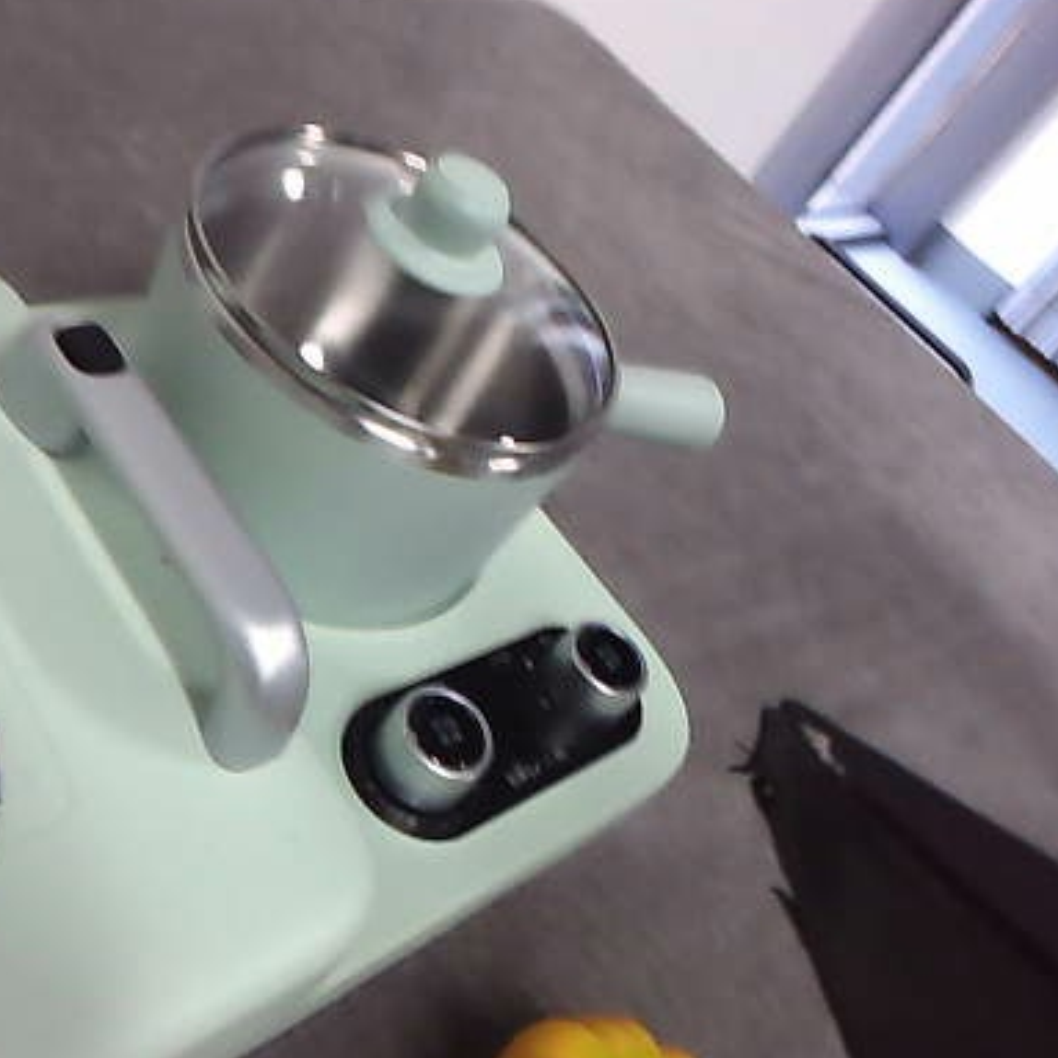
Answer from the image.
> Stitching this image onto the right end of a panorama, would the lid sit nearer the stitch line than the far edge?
yes
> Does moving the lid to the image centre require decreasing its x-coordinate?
no
